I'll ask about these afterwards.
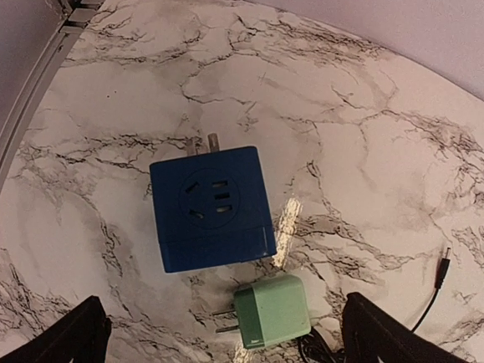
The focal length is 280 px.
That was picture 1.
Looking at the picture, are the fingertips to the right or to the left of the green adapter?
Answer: Left.
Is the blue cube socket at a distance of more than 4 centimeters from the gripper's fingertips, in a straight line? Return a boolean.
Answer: True
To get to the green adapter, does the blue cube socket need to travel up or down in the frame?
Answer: Down.
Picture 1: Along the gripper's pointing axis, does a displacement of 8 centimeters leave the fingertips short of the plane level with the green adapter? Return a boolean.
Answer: False
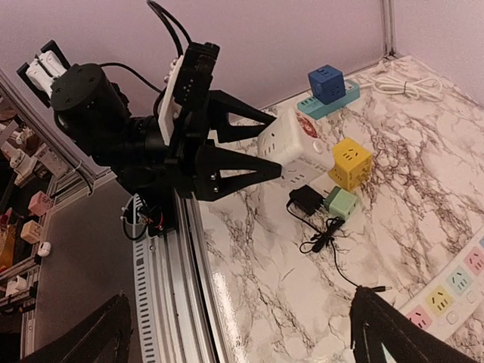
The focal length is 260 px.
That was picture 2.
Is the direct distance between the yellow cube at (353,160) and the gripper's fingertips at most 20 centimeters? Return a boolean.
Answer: False
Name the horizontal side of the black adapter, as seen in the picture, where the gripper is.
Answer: Left.
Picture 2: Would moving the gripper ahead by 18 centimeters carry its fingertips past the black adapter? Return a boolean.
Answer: False
